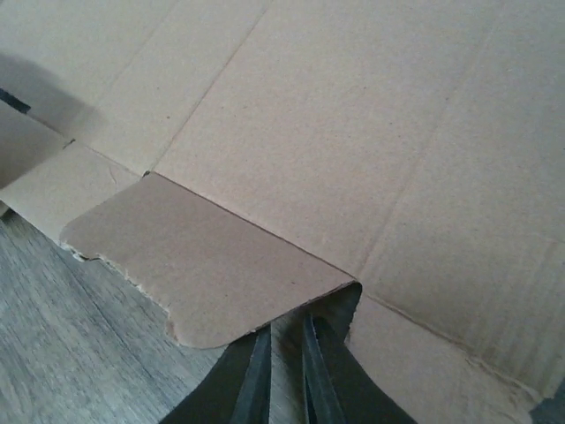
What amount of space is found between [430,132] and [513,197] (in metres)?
0.03

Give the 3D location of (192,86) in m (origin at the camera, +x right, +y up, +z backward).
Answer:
(-0.037, 0.053, -0.144)

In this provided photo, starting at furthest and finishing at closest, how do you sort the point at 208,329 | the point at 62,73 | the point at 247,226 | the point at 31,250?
1. the point at 62,73
2. the point at 31,250
3. the point at 247,226
4. the point at 208,329

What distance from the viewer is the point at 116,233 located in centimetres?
11.5

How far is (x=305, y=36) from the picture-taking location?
0.14 metres

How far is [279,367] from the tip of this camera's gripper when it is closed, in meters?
0.01

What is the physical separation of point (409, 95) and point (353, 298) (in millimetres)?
71

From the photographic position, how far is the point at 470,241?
9.7 cm

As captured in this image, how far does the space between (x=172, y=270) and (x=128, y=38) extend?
0.12 meters

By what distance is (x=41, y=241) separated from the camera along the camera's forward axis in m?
0.14

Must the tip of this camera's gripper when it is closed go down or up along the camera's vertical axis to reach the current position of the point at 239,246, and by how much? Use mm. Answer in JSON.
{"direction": "up", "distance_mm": 24}

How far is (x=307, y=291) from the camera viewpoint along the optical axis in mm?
98

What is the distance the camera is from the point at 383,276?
3.90 inches

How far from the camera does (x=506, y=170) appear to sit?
0.10 m

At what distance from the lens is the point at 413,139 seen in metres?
0.11

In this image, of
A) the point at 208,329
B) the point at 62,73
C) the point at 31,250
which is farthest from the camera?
the point at 62,73

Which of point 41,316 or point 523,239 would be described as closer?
point 523,239

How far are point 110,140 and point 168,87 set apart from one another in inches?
1.31

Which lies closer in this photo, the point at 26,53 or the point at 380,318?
the point at 380,318

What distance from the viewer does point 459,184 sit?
0.340ft

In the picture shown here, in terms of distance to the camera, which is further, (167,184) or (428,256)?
(167,184)

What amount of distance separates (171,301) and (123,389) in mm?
40

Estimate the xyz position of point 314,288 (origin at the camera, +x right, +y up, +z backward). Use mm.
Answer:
(10, -22, -99)

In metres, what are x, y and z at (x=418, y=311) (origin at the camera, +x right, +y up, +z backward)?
(0.038, -0.027, -0.093)

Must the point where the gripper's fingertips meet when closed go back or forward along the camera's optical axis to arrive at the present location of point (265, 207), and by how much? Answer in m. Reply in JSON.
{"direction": "forward", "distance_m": 0.022}

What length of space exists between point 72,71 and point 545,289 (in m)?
0.20

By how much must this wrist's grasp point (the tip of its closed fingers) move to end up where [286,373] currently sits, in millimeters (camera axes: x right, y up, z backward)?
(0, -13, -6)
